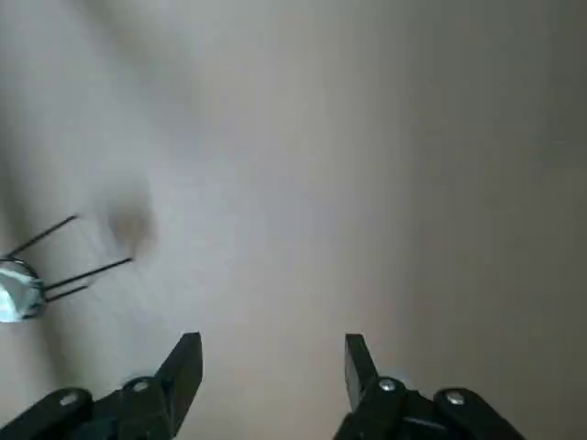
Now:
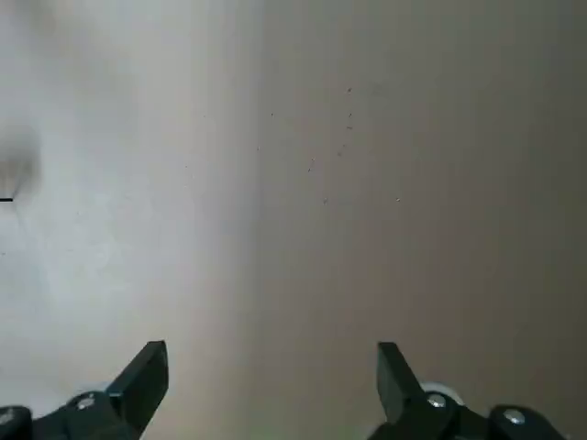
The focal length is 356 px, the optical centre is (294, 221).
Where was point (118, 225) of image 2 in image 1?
[243, 282]
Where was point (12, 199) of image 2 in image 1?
[131, 258]
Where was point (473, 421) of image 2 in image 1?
on the gripper
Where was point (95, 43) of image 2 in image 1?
[194, 72]
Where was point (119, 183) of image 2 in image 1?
[239, 236]
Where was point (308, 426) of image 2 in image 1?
out of view
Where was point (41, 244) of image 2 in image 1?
[165, 303]
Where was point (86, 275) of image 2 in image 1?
[214, 335]
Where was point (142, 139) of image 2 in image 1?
[261, 182]
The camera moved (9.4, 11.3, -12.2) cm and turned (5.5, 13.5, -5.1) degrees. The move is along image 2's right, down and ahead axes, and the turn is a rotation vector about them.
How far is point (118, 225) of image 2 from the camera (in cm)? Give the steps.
Same point in image 1: (243, 282)
Lens distortion: small
Without the rotation = (243, 282) rotated by (-5.5, -13.5, 5.1) degrees = (143, 314)
Parallax in y = 314 - 225 = 89 px
Pixels from centre = 314 - 221 = 93 px
Depth = (focal length × move down - pixels from centre × move ahead) / parallax = (356 × 11.3 - 93 × (-12.2)) / 89 = (4022.8 - (-1134.6)) / 89 = 5157.4 / 89 = 57.9 cm
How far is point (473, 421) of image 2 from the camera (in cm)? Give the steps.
Same point in image 1: it moves with the camera, so can't triangulate
Depth ≈ 9.5 cm
